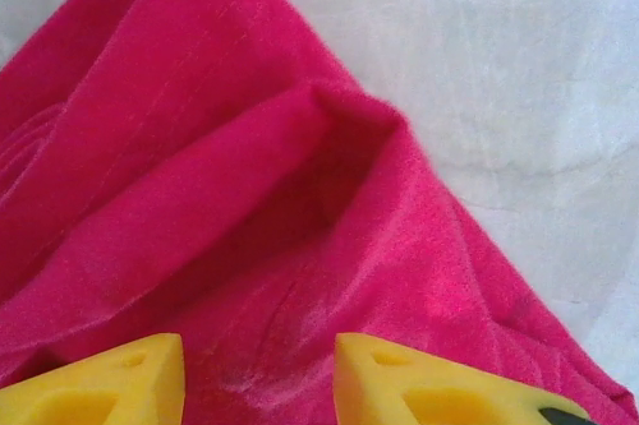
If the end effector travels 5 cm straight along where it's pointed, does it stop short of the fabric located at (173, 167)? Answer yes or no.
no
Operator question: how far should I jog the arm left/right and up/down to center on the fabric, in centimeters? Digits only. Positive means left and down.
(+1.9, -2.3)
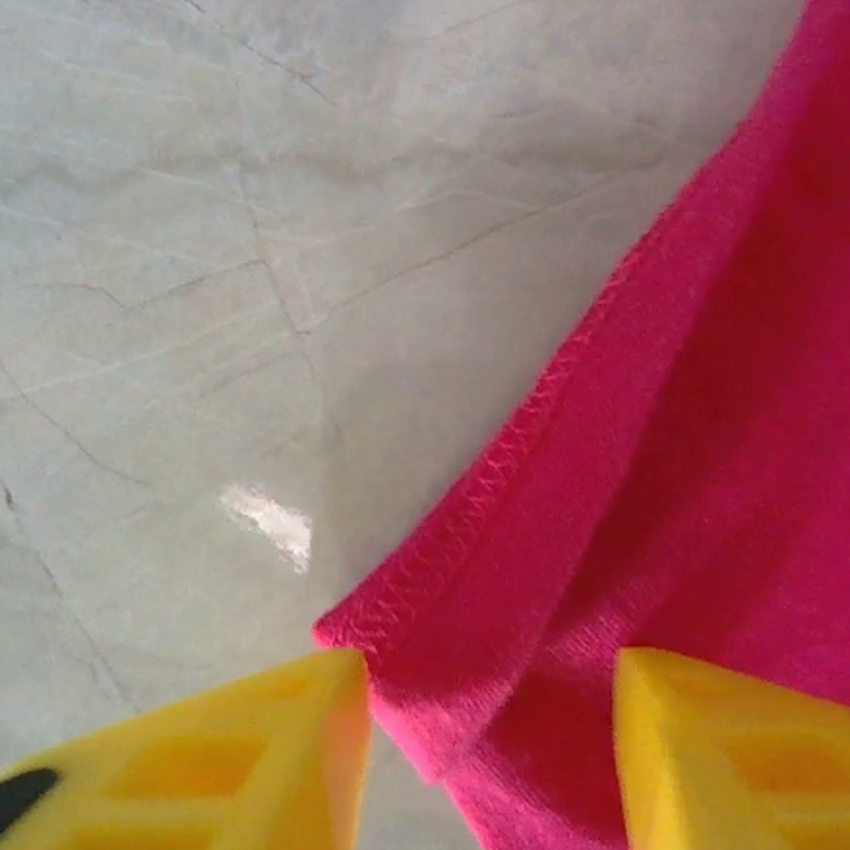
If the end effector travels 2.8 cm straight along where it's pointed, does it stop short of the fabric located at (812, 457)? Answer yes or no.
no
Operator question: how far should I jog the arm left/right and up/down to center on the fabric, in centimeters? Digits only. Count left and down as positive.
(-4.1, -2.4)
